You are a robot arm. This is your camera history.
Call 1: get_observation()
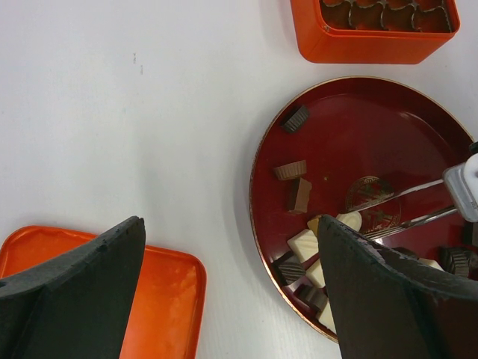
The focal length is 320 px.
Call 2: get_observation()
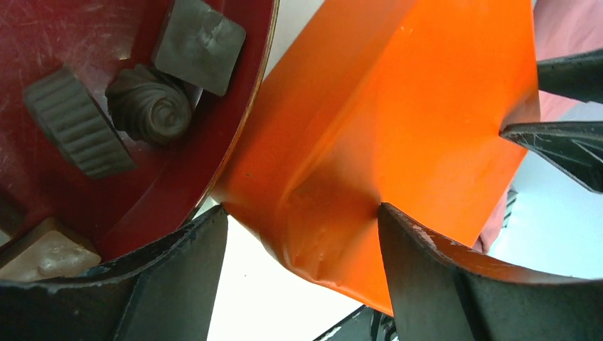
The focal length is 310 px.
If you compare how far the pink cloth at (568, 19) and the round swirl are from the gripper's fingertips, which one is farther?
The pink cloth
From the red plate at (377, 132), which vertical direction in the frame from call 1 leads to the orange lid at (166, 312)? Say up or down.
Down
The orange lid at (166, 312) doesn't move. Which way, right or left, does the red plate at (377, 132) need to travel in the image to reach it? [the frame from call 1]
Left
